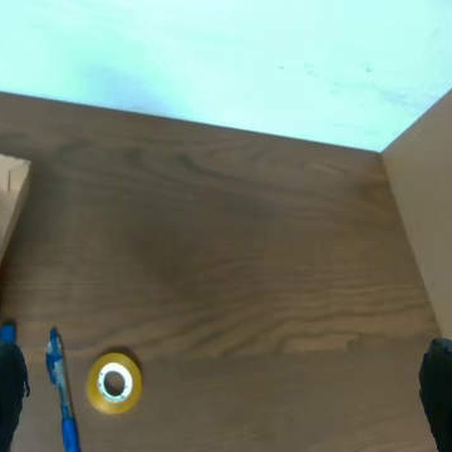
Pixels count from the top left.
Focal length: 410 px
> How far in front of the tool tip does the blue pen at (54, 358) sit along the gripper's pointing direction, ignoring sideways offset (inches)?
10 inches ahead.
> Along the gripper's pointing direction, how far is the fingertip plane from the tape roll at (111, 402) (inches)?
Estimated 9 inches.
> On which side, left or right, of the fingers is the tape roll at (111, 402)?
Hmm, left.
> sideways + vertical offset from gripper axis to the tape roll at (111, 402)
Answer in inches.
It's 4 inches left and 10 inches down.
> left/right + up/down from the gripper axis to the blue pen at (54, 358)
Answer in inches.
Move the gripper 7 inches left and 9 inches down.
